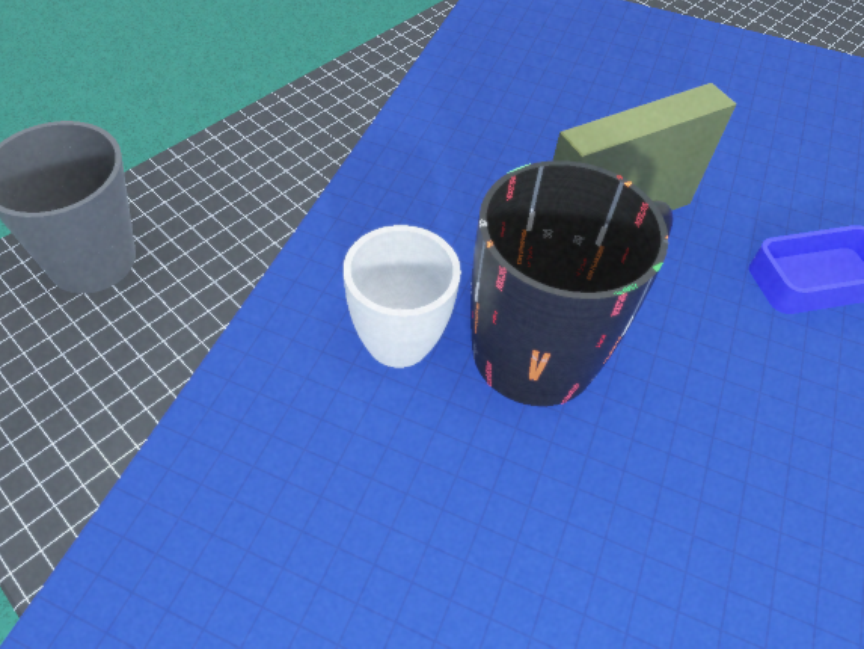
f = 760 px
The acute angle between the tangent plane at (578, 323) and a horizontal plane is 89°.
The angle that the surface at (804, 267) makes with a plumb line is 90°.
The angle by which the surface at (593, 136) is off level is 0°.
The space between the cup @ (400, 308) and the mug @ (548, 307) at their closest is 0.6 centimeters.
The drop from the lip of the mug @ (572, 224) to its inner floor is 9.6 centimeters.
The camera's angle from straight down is 36°.
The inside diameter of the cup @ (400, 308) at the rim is 5.0 centimeters.
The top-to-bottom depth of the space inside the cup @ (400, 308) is 5.6 centimeters.
